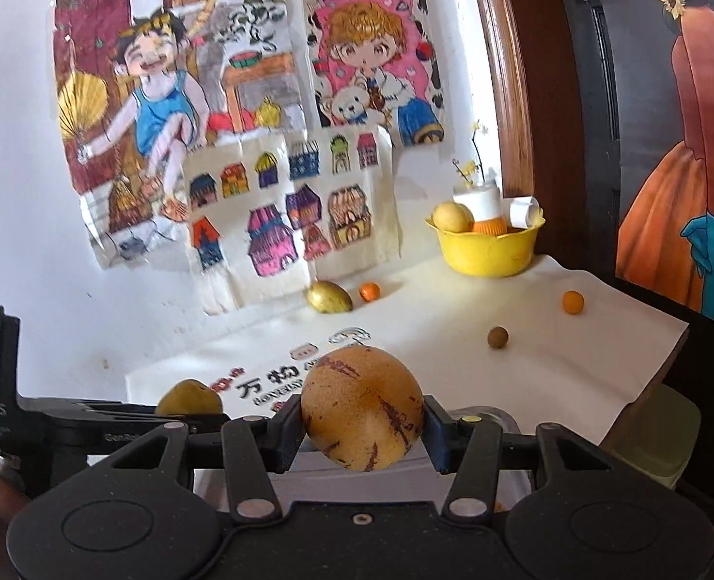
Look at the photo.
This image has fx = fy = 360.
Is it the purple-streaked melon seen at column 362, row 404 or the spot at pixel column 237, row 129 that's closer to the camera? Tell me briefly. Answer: The purple-streaked melon seen at column 362, row 404, it seems.
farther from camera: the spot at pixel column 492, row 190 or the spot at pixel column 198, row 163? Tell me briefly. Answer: Looks like the spot at pixel column 492, row 190.
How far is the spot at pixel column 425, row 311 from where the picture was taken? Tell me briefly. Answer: 54.2 centimetres or so.
